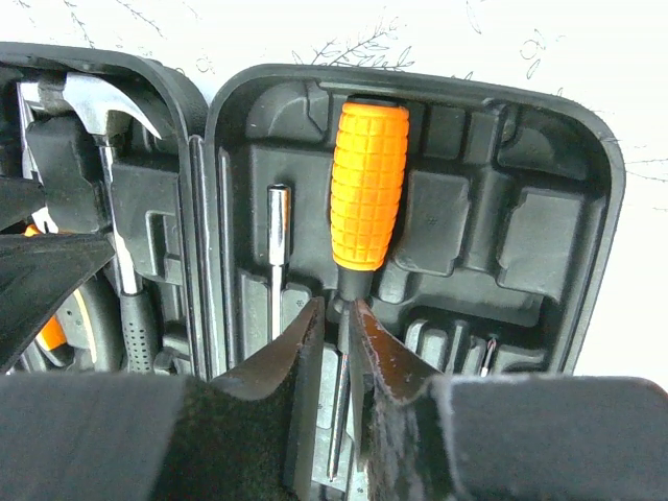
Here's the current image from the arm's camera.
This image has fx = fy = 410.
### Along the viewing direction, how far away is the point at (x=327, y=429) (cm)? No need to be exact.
21

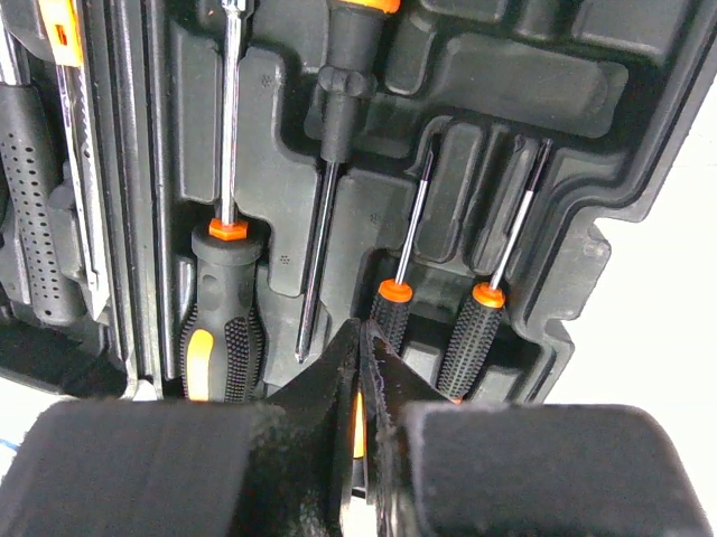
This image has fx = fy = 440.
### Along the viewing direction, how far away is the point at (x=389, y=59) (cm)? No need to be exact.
12

